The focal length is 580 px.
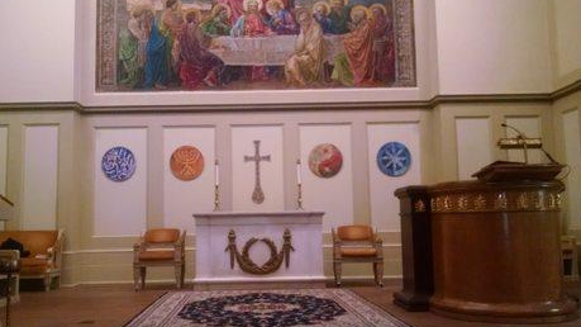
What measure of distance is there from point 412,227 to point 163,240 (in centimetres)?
483

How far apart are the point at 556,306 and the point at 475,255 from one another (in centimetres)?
79

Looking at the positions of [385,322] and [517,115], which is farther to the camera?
[517,115]

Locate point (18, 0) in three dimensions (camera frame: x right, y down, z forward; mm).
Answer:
(-4775, -2856, 9999)

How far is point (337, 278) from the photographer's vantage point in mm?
9036

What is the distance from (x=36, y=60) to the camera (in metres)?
9.89

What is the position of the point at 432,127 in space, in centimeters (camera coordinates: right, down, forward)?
(252, -64, 1057)

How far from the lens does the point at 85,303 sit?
7.08 m

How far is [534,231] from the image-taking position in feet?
17.0

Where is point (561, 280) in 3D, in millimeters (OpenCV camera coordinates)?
(2375, 1028, 5276)

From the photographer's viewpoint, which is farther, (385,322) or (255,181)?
(255,181)

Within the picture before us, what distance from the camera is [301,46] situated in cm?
1061

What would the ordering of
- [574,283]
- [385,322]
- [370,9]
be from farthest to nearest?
[370,9] → [574,283] → [385,322]

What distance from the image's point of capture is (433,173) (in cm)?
1048

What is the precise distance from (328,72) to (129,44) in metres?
3.63

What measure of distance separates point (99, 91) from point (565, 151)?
8143mm

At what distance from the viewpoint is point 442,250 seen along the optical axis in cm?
565

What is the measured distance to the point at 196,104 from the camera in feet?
33.9

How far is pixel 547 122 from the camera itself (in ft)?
34.0

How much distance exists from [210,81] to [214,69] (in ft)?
0.79

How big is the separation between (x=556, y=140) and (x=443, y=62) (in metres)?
2.34

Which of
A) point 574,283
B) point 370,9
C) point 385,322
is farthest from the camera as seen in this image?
point 370,9
